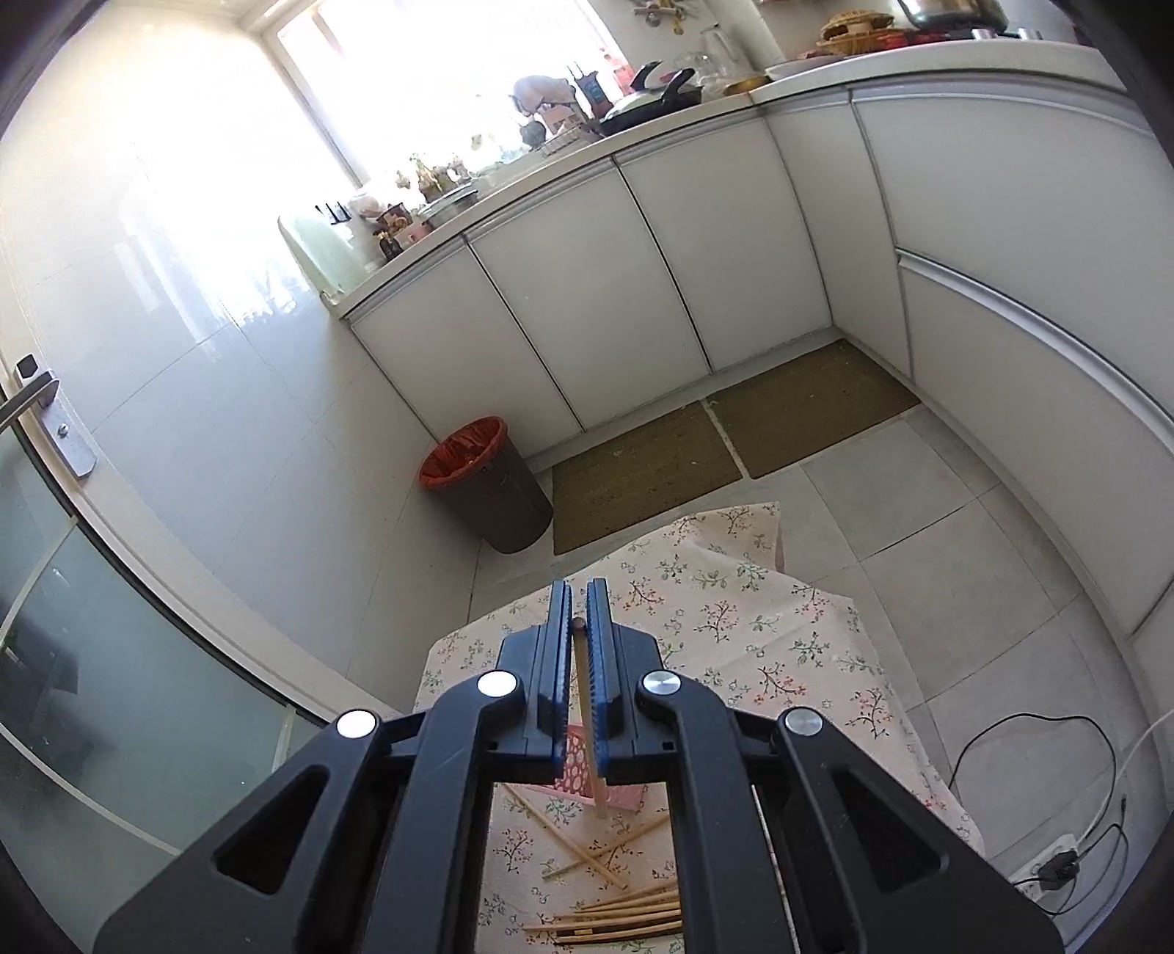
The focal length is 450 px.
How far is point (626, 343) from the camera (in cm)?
114.7
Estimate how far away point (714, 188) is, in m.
0.883
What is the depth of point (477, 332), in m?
1.107
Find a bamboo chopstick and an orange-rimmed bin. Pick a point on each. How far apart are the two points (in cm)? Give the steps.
Bamboo chopstick: at (605, 872), depth ≈ 32.7 cm
Orange-rimmed bin: at (475, 468), depth ≈ 102.1 cm
Difference in the image plane ≈ 50.2 cm
Depth difference = 102.1 - 32.7 = 69.4 cm
Distance = √(difference in the image plane² + depth difference²) = √(50.2² + 69.4²) = 85.7 cm
